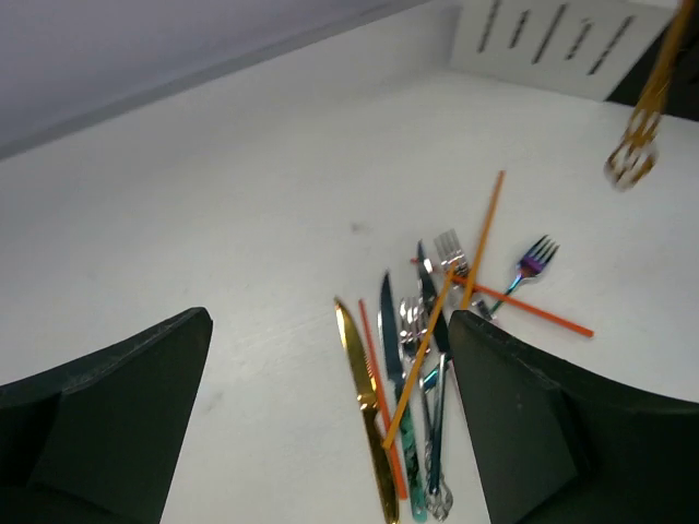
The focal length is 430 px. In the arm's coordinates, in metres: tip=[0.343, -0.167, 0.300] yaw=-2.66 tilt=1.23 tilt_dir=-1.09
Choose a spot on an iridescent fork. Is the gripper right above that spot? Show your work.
Iridescent fork: at (535, 261)
Where the gripper would land: (347, 385)
Error right in the picture ≈ 0.192 m
Error up in the picture ≈ 0.120 m
Picture right, in the arm's axes = (cos(yaw), sin(yaw)) = (cos(-2.66), sin(-2.66)) = (-0.886, -0.463)
Picture up, in the arm's axes = (-sin(yaw), cos(yaw)) = (0.463, -0.886)
Move = error right · picture right + error up · picture up = 0.192 · (-0.886, -0.463) + 0.120 · (0.463, -0.886) = (-0.115, -0.195) m
New position = tip + move = (0.343, -0.167) + (-0.115, -0.195) = (0.228, -0.362) m
Length of the move = √((-0.115)² + (-0.195)²) = 0.226 m
Lined up (within 0.02 m)? 0.226 ≥ 0.02, so no
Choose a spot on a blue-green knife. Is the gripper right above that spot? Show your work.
Blue-green knife: at (387, 316)
Where the gripper would land: (347, 385)
Error right in the picture ≈ 0.041 m
Error up in the picture ≈ 0.068 m
Picture right, in the arm's axes = (cos(yaw), sin(yaw)) = (cos(-2.66), sin(-2.66)) = (-0.886, -0.463)
Picture up, in the arm's axes = (-sin(yaw), cos(yaw)) = (0.463, -0.886)
Move = error right · picture right + error up · picture up = 0.041 · (-0.886, -0.463) + 0.068 · (0.463, -0.886) = (-0.005, -0.079) m
New position = tip + move = (0.343, -0.167) + (-0.005, -0.079) = (0.338, -0.246) m
Length of the move = √((-0.005)² + (-0.079)²) = 0.079 m
Lined up (within 0.02 m)? 0.079 ≥ 0.02, so no
